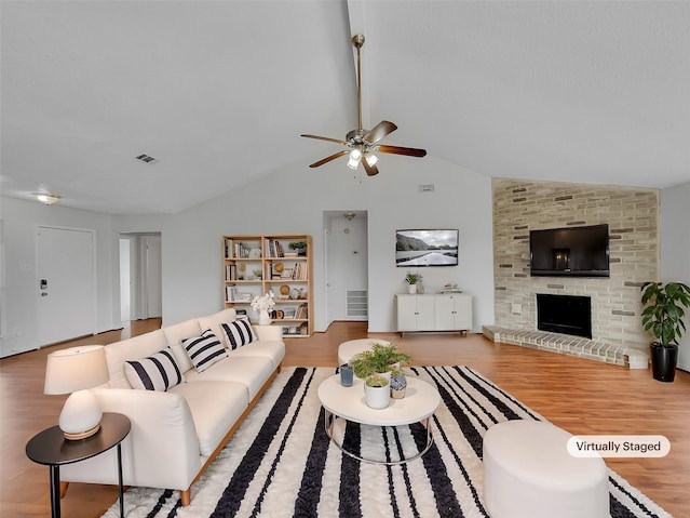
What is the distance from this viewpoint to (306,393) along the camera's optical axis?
2.98 meters

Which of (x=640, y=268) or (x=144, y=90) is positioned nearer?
(x=144, y=90)

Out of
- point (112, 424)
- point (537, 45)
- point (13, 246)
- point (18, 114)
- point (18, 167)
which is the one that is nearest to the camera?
point (112, 424)

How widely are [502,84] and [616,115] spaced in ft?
3.14

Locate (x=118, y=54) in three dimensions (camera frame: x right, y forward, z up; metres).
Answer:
(-1.66, 2.30, 1.50)

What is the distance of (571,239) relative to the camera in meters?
4.44

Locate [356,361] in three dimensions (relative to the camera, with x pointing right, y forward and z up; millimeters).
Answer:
(87, 2258, -743)

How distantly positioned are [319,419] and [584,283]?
162 inches

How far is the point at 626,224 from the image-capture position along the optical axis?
13.1 ft

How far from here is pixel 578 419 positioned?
96.6 inches

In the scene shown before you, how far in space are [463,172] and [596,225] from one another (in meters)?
2.08

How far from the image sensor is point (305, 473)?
1860 millimetres

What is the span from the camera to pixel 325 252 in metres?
5.75

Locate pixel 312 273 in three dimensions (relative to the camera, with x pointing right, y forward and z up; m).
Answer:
(-0.58, 5.57, -0.25)

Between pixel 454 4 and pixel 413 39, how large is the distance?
510 millimetres

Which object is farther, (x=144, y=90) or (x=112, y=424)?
(x=144, y=90)

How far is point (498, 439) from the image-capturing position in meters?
1.58

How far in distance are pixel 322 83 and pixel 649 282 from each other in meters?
4.50

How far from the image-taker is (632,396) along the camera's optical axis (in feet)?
9.43

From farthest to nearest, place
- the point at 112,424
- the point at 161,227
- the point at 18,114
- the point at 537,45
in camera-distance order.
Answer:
the point at 161,227 > the point at 18,114 > the point at 537,45 > the point at 112,424

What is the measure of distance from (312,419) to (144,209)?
4.94 meters

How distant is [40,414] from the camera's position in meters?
2.72

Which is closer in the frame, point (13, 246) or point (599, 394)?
point (599, 394)
